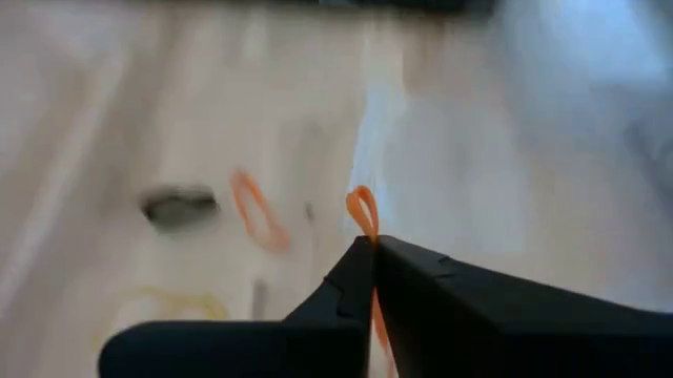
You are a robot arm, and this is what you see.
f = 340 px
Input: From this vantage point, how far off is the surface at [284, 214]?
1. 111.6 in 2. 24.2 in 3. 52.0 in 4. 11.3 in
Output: 4
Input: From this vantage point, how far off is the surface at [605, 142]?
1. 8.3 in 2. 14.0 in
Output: 2
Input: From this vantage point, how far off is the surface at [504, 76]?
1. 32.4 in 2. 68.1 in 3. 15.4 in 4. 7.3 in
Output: 3
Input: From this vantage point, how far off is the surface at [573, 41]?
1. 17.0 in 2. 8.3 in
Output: 1
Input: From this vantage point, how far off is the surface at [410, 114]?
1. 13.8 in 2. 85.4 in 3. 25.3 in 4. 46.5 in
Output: 1
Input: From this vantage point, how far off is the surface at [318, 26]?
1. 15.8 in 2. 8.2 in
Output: 1
